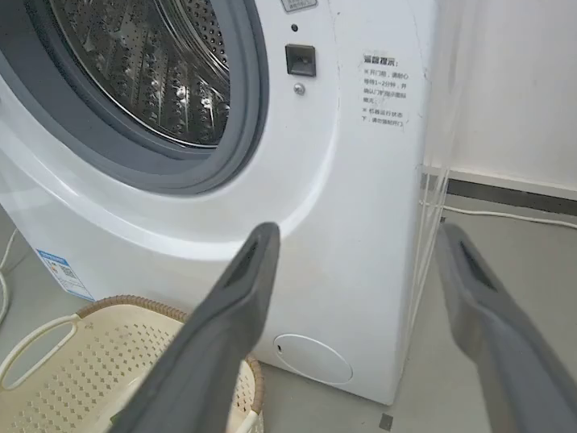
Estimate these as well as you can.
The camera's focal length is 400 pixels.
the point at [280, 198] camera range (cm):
38.8
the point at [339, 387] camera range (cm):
55.4
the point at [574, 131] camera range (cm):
67.9
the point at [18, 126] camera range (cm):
52.2
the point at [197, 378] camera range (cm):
7.0
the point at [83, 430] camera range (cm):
59.2
